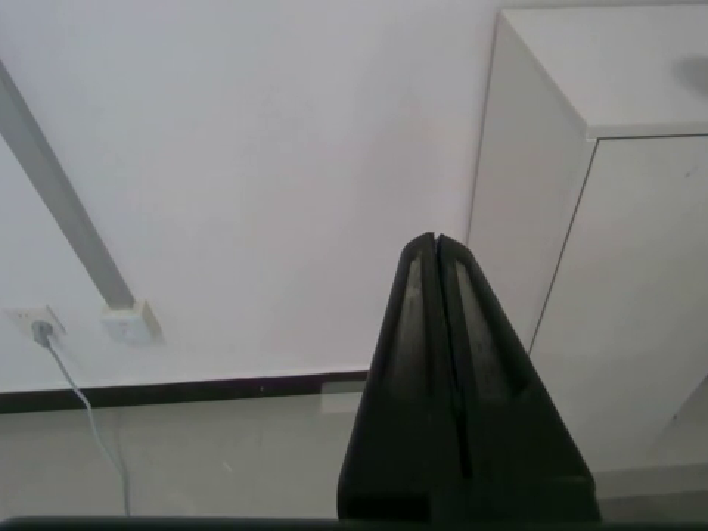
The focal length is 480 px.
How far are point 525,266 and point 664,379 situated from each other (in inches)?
10.58

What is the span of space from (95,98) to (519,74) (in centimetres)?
50.8

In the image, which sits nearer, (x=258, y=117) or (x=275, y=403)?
(x=258, y=117)

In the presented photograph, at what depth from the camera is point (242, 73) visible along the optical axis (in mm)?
603

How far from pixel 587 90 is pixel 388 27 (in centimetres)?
27.9

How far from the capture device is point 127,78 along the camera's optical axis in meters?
0.610

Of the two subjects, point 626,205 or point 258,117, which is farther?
point 258,117

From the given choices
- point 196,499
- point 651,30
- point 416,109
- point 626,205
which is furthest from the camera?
point 196,499

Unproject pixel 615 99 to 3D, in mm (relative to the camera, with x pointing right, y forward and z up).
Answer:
(199, 351, 127)

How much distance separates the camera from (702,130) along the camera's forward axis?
32.1 cm

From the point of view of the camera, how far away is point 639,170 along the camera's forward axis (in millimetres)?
344

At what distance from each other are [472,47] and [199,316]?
650mm

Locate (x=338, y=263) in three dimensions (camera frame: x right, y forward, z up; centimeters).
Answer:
(-2.4, 82.5, 0.4)

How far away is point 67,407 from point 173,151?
747 millimetres

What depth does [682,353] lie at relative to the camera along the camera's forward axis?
1.744ft

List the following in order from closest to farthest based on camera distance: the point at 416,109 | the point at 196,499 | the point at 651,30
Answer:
the point at 651,30
the point at 416,109
the point at 196,499

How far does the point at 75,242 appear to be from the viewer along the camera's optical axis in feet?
2.504

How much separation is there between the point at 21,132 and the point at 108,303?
0.310 m

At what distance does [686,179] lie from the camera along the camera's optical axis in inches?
13.65

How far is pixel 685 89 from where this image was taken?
352mm

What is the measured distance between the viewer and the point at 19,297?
876mm

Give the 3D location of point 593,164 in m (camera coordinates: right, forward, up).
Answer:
(0.179, 0.345, 0.075)

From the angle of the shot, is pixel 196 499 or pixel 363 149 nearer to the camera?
pixel 363 149
